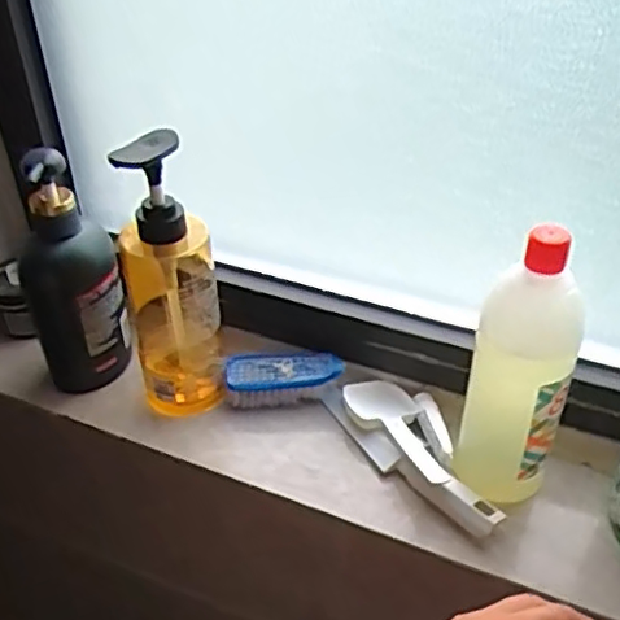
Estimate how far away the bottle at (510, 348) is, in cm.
50.7
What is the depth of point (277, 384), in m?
0.629
